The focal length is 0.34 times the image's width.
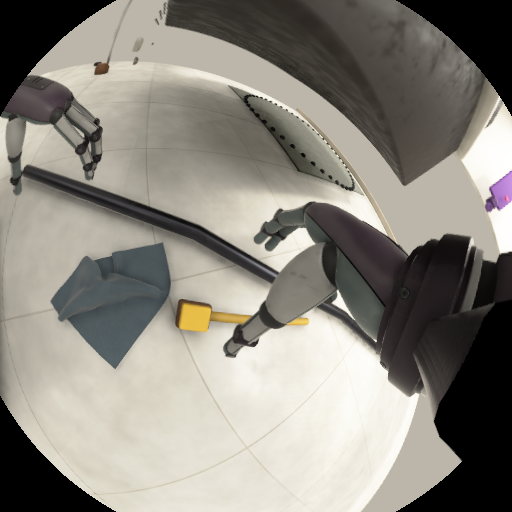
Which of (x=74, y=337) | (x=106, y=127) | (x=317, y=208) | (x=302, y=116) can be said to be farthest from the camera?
(x=302, y=116)

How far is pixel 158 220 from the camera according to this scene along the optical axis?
0.984 ft

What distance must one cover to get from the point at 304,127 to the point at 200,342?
2032 millimetres

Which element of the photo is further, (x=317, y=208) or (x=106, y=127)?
(x=106, y=127)

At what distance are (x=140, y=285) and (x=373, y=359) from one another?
882 mm

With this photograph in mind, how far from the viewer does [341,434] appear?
0.32 meters

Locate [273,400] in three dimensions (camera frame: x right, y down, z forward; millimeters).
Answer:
(39, 322, 297)

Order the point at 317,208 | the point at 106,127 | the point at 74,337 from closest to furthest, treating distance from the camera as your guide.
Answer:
the point at 317,208, the point at 74,337, the point at 106,127

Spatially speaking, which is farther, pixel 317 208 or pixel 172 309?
pixel 172 309

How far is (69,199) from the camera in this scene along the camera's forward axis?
21.4 centimetres

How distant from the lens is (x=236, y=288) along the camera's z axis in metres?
0.37

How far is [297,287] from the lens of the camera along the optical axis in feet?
0.28

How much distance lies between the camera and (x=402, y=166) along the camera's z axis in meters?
0.37

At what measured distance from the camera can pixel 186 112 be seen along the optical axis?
0.55m

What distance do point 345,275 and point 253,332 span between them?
0.08 m

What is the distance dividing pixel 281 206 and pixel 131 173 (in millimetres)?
475

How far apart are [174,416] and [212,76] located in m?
2.26

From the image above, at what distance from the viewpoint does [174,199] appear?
370 mm

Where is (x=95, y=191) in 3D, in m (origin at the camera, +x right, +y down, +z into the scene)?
(-0.323, -0.130, 0.231)

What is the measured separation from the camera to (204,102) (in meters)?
0.67

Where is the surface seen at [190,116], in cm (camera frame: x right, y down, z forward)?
(-28.0, -59.6, 54.7)

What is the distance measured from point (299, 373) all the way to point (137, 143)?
0.78 meters

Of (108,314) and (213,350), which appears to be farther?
(213,350)
